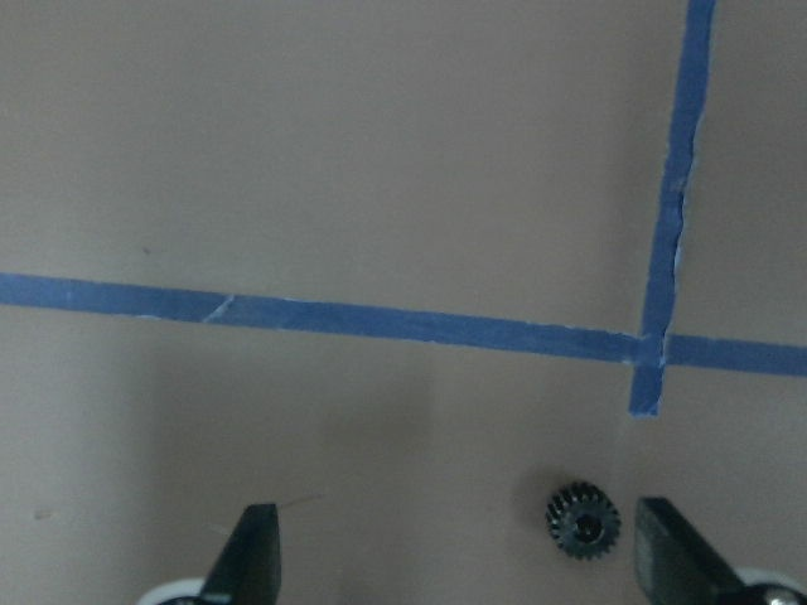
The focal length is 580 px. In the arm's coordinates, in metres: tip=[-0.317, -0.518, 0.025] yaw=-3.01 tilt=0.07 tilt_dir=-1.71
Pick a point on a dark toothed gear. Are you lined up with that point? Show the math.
Dark toothed gear: pixel (584, 522)
Where the gripper would land: (444, 476)
Offset right in the picture ≈ 0.045 m
Offset up in the picture ≈ -0.014 m
Picture right, in the arm's axes = (cos(yaw), sin(yaw)) = (cos(-3.01), sin(-3.01)) = (-0.991, -0.131)
Picture up, in the arm's axes = (-sin(yaw), cos(yaw)) = (0.131, -0.991)
Move = offset right · picture right + offset up · picture up = 0.045 · (-0.991, -0.131) + (-0.014) · (0.131, -0.991) = (-0.046, 0.008) m
New position = tip + move = (-0.317, -0.518) + (-0.046, 0.008) = (-0.363, -0.510) m
Distance to move = √((-0.046)² + 0.008²) = 0.047 m
Lined up (within 0.02 m)? 0.047 ≥ 0.02, so no
